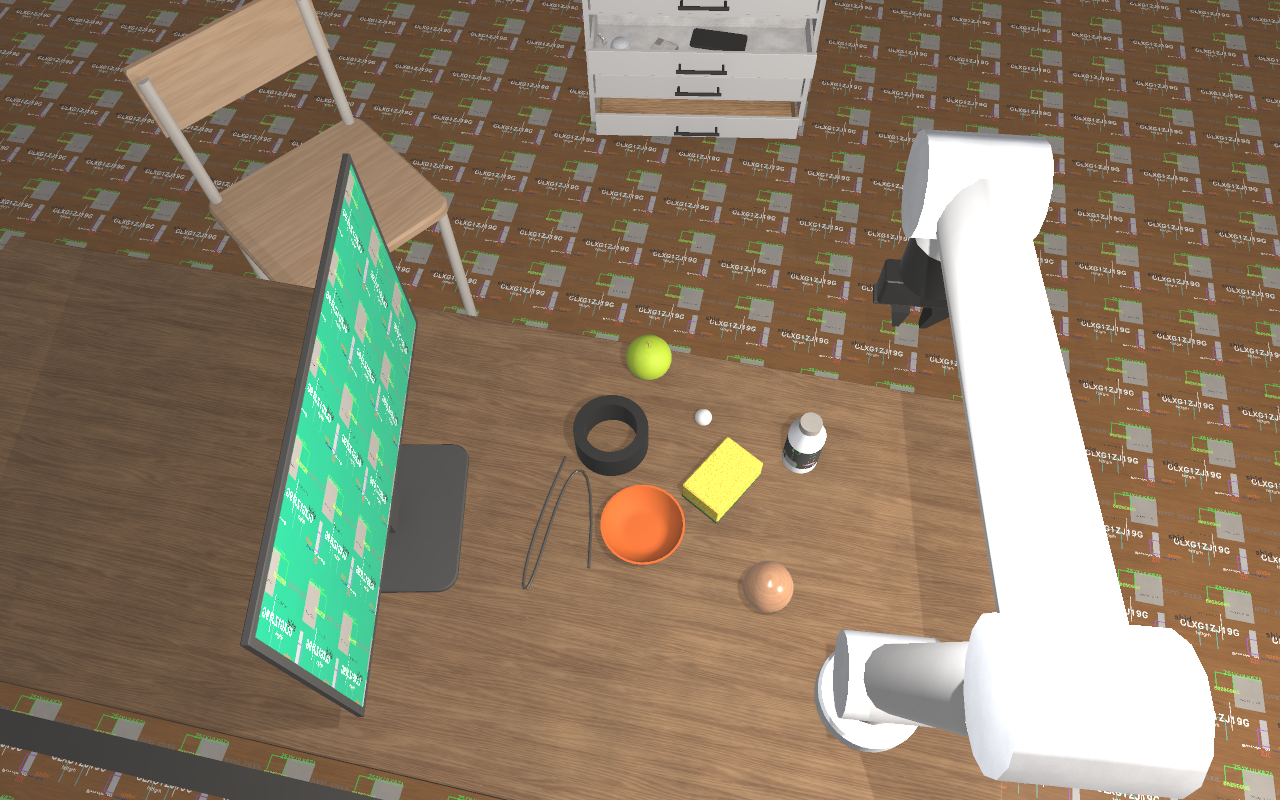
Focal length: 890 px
Q1. Find the depth of the monitor at pixel (351, 473).
A1. Depth: 1.02 m.

Q2. Give me the depth of point (937, 38).
A2. About 3.07 m from the camera.

Q3. Along the viewing direction, how far away is the bowl at pixel (642, 524)?
A3. It's about 1.25 m away.

Q4. Any idea how far the sponge at pixel (721, 479) is from the bowl at pixel (642, 524)?
A4. Close to 0.13 m.

Q5. How far back from the lens is point (155, 524)?
A5. I'd say 1.26 m.

Q6. How much is the distance from point (872, 770) to the monitor at pixel (351, 473)?
A6. Somewhere around 0.72 m.

Q7. Is the camera closer to the sponge at pixel (721, 479) than to point (1153, 764)?
A7. no

Q8. Is point (155, 39) further away from the camera than point (447, 583)?
A8. yes

